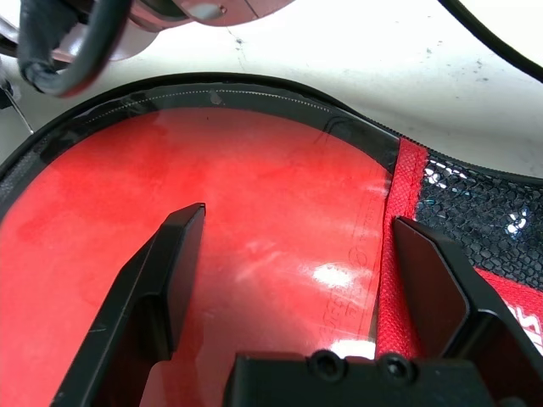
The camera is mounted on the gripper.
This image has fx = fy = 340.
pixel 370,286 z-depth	12.5 cm
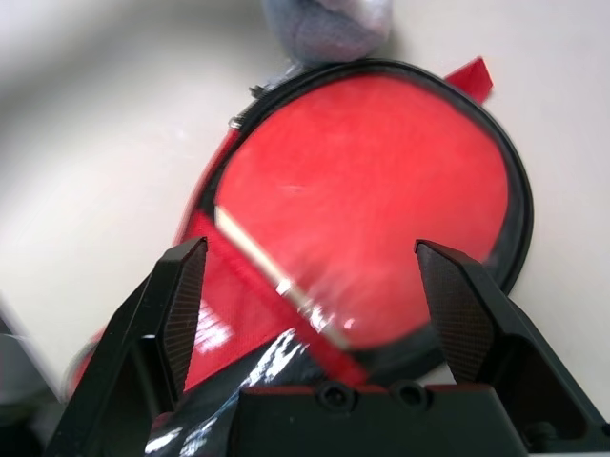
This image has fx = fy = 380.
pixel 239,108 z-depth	24.4 cm
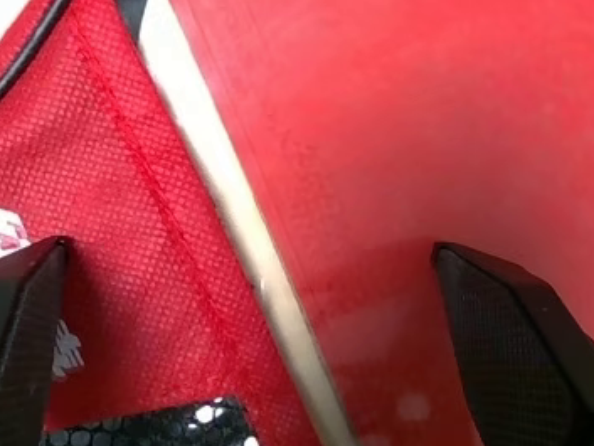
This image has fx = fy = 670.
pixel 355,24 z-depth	14.0 cm
